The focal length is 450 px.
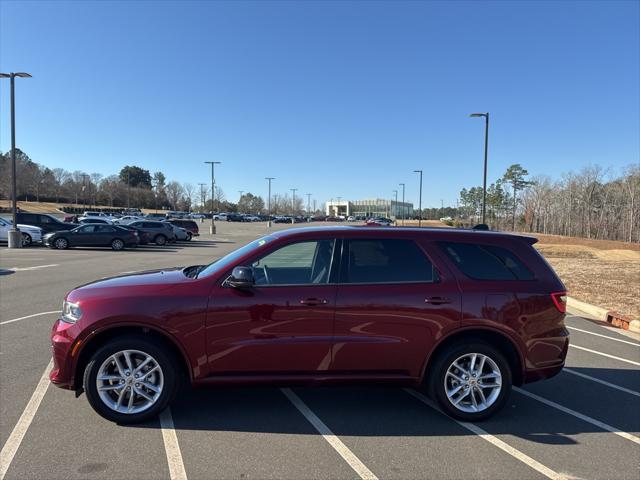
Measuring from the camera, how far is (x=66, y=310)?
13.1 feet

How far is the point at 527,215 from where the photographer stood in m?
72.1

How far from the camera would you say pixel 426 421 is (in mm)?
4121

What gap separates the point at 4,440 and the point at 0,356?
2.50 m

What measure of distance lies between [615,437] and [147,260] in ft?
59.0

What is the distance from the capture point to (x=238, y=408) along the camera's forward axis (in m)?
4.29

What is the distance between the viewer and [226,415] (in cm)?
412

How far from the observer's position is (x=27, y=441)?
359 centimetres

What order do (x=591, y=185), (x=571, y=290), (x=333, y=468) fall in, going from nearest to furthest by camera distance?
(x=333, y=468)
(x=571, y=290)
(x=591, y=185)

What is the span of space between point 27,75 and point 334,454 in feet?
78.7

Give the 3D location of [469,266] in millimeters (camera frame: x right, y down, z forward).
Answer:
(1424, 252, 4258)

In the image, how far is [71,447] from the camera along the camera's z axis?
3.51 metres

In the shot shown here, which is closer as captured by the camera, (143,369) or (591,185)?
(143,369)

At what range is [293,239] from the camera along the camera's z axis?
423 cm

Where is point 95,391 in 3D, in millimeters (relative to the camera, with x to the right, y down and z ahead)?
(-1940, 1309, 3863)

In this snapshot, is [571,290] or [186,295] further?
[571,290]

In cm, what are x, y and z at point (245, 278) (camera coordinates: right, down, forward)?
(-63, 33, 381)

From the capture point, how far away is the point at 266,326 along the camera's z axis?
3873 mm

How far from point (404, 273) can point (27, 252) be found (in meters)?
22.2

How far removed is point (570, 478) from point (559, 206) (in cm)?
7121

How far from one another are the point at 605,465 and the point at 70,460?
13.2ft

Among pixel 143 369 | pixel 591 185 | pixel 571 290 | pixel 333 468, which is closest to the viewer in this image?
pixel 333 468
